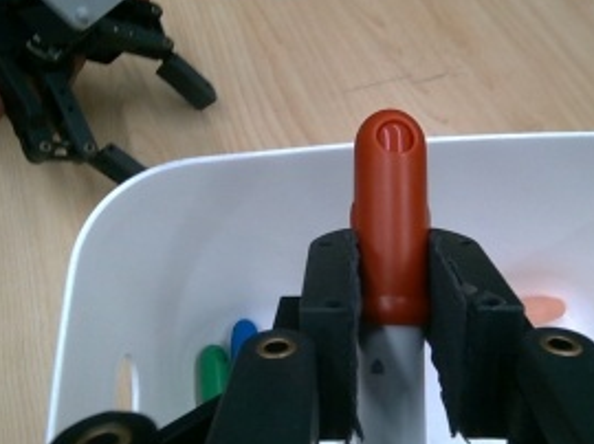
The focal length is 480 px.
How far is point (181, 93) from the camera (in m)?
0.337
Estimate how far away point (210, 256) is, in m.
0.198
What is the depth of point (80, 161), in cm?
27.2
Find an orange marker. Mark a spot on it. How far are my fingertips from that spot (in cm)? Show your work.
Where the fingertips would meet: pixel (388, 263), depth: about 11.2 cm
Orange marker: pixel (388, 207), depth: about 10.3 cm
Ahead = object depth - fingertip depth = 10.3 - 11.2 = -0.9 cm
Right of the fingertips: about -0.1 cm
Down from the fingertips: about -1.3 cm
Distance = sqrt(ahead^2 + right^2 + down^2) = sqrt((-0.9)^2 + (-0.1)^2 + (-1.3)^2) = 1.6 cm
